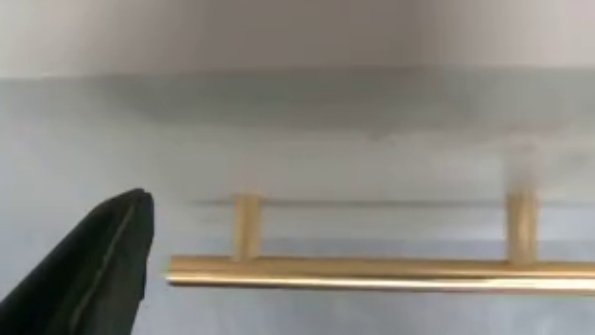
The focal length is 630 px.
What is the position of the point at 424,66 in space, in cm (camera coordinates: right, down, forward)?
(2.1, -1.6, 10.3)

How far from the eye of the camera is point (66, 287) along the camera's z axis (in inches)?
3.74

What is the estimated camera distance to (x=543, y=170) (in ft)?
0.494

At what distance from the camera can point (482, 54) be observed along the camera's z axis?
0.103 metres

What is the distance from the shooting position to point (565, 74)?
4.00 inches

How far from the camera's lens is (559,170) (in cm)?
15.0

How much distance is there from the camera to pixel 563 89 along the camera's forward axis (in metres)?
0.107

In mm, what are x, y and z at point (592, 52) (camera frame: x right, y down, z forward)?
(48, -18, 99)

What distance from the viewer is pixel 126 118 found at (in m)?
0.131

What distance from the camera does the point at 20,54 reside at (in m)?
0.118

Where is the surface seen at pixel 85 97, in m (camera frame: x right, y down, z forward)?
(-0.039, -0.013, 0.122)

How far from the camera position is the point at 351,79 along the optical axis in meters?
0.109
